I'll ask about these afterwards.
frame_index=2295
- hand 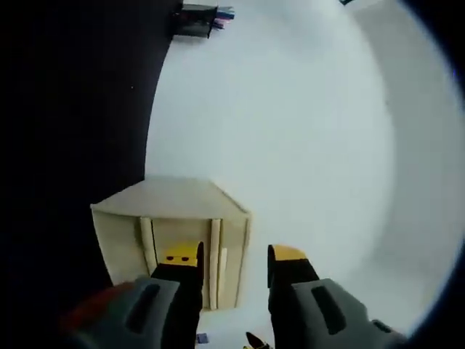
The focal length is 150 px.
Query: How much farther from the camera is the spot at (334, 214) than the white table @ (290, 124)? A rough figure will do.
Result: 11 centimetres
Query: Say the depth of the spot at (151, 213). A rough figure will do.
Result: 11 centimetres
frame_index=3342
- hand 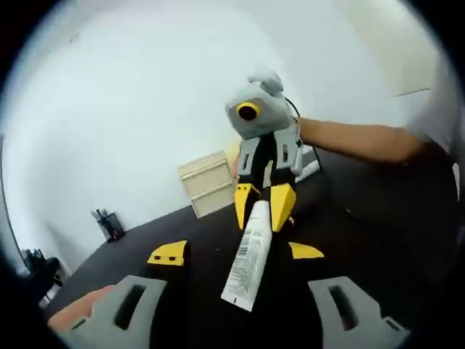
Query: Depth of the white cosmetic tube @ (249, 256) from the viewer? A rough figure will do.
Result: 11 centimetres
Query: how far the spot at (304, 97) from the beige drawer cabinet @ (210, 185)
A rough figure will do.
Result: 68 centimetres
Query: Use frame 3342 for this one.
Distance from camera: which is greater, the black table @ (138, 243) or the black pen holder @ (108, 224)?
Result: The black pen holder
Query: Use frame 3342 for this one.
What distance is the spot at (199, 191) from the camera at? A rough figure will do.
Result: 40 centimetres
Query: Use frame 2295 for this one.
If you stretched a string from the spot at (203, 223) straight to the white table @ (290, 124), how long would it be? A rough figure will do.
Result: 38 centimetres
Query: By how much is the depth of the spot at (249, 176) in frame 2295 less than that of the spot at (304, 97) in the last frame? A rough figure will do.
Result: 32 centimetres
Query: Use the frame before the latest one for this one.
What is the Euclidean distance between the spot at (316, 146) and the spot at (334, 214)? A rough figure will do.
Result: 29 centimetres
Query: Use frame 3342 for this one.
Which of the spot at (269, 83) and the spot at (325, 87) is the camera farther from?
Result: The spot at (325, 87)
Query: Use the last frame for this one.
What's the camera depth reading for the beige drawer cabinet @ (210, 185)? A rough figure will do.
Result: 41 centimetres
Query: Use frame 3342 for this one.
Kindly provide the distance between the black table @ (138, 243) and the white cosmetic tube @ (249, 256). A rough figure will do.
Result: 38 centimetres
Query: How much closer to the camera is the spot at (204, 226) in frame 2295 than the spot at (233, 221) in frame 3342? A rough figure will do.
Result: 19 centimetres
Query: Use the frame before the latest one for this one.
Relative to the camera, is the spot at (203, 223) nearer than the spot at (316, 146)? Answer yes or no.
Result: Yes
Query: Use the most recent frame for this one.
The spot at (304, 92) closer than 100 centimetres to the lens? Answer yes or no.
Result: Yes
